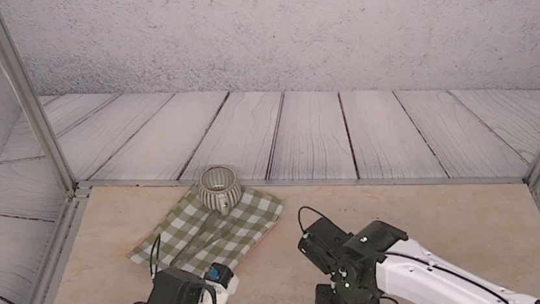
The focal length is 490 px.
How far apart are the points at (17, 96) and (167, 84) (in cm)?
31.4
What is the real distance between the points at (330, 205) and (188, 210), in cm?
34.3
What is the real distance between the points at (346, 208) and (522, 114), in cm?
45.8
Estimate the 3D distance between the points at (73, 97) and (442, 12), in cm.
79.4
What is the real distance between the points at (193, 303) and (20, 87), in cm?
69.5
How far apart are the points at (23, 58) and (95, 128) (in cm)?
21.1
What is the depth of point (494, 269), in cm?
106.8
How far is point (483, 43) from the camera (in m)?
0.996
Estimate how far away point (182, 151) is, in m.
1.208
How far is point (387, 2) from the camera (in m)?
0.932
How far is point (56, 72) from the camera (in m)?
1.035
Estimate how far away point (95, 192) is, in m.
1.233
